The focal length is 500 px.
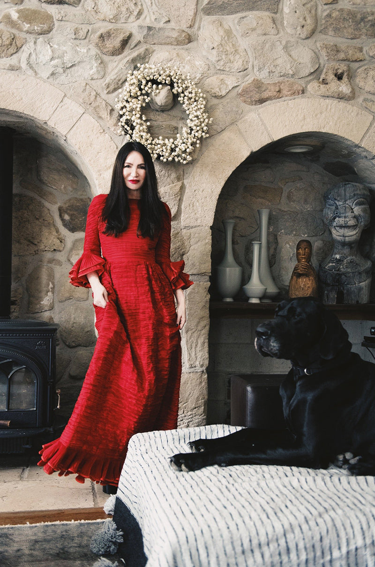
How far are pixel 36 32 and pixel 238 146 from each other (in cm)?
116

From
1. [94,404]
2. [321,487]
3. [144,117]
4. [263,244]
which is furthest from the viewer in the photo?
[263,244]

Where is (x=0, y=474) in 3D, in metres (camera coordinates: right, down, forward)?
(-0.84, 0.86, 2.27)

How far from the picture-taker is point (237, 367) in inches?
122

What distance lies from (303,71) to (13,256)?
1907 mm

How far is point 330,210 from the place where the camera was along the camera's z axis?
3.04 metres

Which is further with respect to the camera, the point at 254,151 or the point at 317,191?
the point at 317,191

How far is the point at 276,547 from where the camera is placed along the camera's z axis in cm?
96

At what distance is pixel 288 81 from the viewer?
8.93 ft

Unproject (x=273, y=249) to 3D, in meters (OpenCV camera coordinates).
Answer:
(0.54, -0.22, 3.17)

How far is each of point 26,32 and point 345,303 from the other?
2247 mm

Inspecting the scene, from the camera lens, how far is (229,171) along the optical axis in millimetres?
2656

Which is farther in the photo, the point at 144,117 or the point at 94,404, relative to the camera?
the point at 144,117

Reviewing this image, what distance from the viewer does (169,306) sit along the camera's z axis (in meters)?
2.12

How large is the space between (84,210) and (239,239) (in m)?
0.95

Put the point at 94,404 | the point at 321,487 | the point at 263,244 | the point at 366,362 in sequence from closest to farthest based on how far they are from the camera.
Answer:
the point at 321,487
the point at 366,362
the point at 94,404
the point at 263,244

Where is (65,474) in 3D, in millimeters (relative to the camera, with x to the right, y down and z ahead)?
(-468, 731, 1923)

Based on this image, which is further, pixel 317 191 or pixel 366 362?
pixel 317 191

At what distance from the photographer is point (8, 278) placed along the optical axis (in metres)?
2.57

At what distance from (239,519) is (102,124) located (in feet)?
6.83

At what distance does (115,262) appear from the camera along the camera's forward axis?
2088 millimetres

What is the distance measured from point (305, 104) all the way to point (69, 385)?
2042 mm

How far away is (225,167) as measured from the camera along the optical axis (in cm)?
265
